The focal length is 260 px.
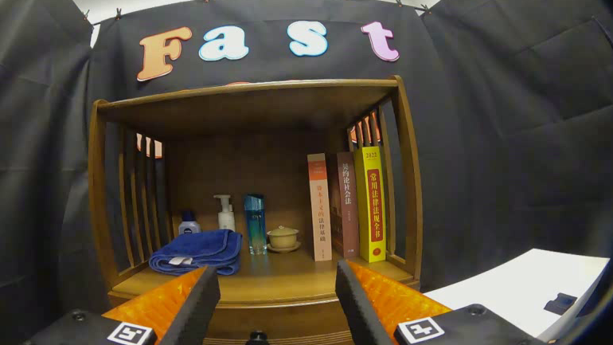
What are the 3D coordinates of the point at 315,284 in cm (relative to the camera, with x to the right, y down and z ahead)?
(2.3, 24.6, 46.2)

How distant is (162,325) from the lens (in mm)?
69

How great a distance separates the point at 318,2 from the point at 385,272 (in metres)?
1.635

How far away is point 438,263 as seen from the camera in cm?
115.2

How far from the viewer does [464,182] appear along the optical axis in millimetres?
1215

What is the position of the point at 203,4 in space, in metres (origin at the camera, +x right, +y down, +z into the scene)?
(-0.596, -1.190, 1.191)

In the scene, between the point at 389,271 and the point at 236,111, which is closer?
the point at 389,271

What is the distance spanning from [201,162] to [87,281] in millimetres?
918

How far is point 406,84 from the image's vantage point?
127.0 cm

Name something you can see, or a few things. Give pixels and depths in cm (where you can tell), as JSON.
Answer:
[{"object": "white table", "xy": [521, 293]}, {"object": "folded blue towel", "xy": [197, 252], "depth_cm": 51.9}, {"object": "small lidded cup", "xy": [282, 237], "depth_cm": 68.6}, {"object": "dark round knob", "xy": [257, 343], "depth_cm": 33.7}, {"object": "pump bottle", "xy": [225, 213], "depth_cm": 72.4}, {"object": "wooden cabinet", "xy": [259, 185], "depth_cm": 78.5}]

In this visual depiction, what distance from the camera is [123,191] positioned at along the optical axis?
48.1 cm

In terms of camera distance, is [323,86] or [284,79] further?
[284,79]

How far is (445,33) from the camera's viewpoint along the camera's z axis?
4.524 ft

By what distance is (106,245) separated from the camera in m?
0.374

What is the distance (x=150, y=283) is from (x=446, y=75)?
179.5cm

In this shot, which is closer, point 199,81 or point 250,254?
point 250,254

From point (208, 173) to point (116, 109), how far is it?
39.8 centimetres

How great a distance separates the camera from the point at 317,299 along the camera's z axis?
1.302ft
